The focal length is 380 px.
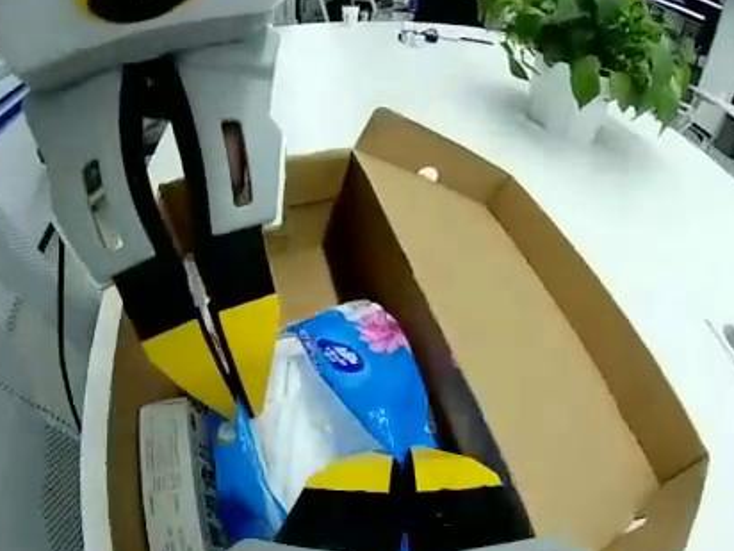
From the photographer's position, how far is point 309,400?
0.463 feet

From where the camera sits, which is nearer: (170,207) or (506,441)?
(506,441)

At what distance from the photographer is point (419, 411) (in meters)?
0.15

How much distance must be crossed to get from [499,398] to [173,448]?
0.482 feet

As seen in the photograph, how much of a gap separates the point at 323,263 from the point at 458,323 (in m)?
0.16

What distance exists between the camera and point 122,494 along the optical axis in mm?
111

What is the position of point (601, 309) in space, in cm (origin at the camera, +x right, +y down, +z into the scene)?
(16.7, 2.4, 23.2)

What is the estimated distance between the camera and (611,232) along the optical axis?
1.183ft

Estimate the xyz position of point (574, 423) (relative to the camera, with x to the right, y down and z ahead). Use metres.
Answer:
(0.105, 0.076, 0.161)

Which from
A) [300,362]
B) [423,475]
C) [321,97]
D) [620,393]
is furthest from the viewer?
[321,97]

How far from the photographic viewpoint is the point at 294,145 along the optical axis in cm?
46.6

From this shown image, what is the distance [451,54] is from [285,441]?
1062mm

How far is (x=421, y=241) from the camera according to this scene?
21.3 centimetres

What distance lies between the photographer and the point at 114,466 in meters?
0.12

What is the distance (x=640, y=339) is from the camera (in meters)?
0.20

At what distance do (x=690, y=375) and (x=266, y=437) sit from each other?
1.100 feet

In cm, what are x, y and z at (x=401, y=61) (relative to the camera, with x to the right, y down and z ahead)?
(7.3, -51.9, 80.4)

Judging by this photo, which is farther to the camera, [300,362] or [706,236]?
[706,236]

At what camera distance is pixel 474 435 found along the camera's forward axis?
135 mm

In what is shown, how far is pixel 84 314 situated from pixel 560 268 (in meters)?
0.41

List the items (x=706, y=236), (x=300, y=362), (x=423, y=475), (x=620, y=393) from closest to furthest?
(x=423, y=475) → (x=300, y=362) → (x=620, y=393) → (x=706, y=236)

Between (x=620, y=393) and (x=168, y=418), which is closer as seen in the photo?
(x=168, y=418)

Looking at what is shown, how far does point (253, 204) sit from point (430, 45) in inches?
44.36
